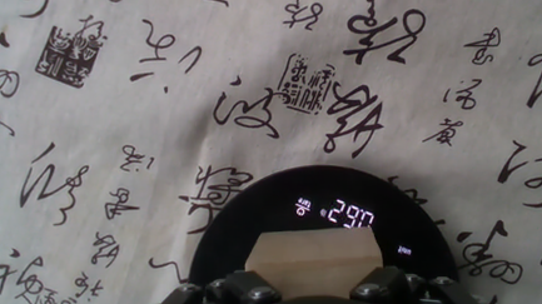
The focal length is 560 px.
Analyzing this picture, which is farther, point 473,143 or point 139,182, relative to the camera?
point 139,182

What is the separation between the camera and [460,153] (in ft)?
0.997

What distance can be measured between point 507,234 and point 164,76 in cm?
21.0

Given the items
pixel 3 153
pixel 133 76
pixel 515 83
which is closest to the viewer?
pixel 515 83

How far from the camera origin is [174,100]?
0.323 m

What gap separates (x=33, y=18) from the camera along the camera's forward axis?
33.7cm

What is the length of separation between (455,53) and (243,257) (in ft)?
0.521

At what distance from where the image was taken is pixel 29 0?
0.336m

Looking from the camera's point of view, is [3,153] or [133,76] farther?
[3,153]

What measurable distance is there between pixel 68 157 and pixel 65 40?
2.64 inches

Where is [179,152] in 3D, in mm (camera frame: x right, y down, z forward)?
(-52, 0, 329)

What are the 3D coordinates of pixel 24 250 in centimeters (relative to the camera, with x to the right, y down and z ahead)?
(-14.5, 5.8, 35.5)

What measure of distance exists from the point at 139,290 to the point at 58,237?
0.189 ft

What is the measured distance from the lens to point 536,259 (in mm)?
302

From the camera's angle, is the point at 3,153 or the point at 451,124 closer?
the point at 451,124

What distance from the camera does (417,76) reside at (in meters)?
0.302

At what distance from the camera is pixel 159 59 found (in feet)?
1.060

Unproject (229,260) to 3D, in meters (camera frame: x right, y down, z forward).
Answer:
(-0.022, 0.059, 0.314)

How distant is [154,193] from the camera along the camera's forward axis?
1.105 feet

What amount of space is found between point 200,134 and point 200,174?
0.077ft

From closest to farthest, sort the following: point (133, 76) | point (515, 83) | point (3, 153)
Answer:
point (515, 83)
point (133, 76)
point (3, 153)

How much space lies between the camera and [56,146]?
0.343 m

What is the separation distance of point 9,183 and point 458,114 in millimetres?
263
